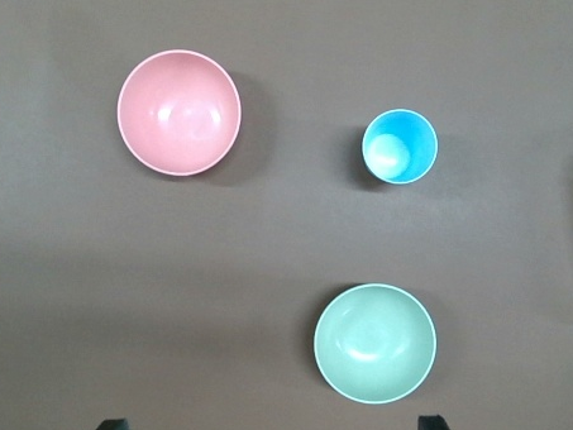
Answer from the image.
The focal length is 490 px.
> If I'm looking through this camera, how far away is the surface at (x=439, y=240)?
[A] 578 mm
[B] 811 mm
[A]
> How far into the scene is the surface at (x=439, y=125), counting from the camera?
[A] 577 mm
[B] 268 mm
[A]
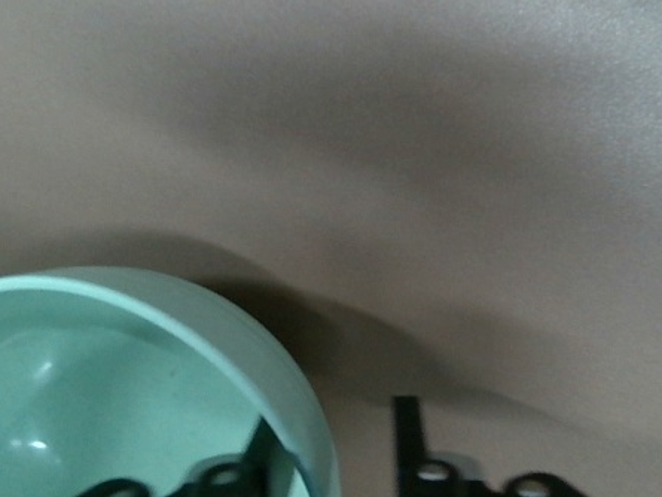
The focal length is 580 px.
> If I'm looking through this camera, how far away is the surface at (x=656, y=168)?
[A] 620 mm
[B] 141 mm
[C] 296 mm
[D] 1298 mm
[B]
> How far into the scene is the surface at (x=70, y=421), counting from the camera?
[A] 116 mm
[B] 202 mm
[B]
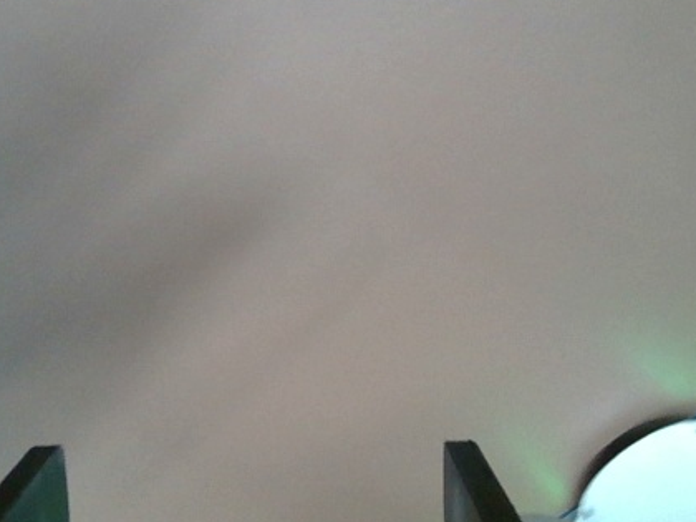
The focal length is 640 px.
> If I'm looking through this camera, how far away is the surface at (x=265, y=77)?
[A] 446 mm
[B] 297 mm
[B]
> How far into the scene is the surface at (x=592, y=385), counting from the camera?
[A] 345 mm
[B] 518 mm
[B]
